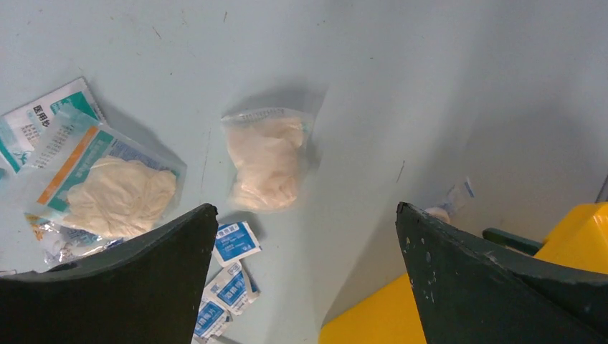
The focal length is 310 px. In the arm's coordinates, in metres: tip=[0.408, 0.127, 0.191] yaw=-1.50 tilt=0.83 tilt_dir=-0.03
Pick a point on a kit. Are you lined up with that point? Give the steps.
Kit: pixel (381, 315)
Spot straight below the gripper: (290, 181)
Offset right in the picture ≈ 0.087 m
Offset up in the picture ≈ -0.129 m
Picture right, in the arm's axes = (cos(yaw), sin(yaw)) = (cos(-1.50), sin(-1.50)) = (0.071, -0.997)
Picture up, in the arm's axes = (-sin(yaw), cos(yaw)) = (0.997, 0.071)
Move = offset right × picture right + offset up × picture up = 0.087 × (0.071, -0.997) + (-0.129) × (0.997, 0.071) = (-0.122, -0.096) m
New position = tip + move = (0.408, 0.127) + (-0.122, -0.096) = (0.286, 0.031) m
Distance to move = √((-0.122)² + (-0.096)²) = 0.155 m
Lined up (within 0.02 m)? 0.155 ≥ 0.02, so no
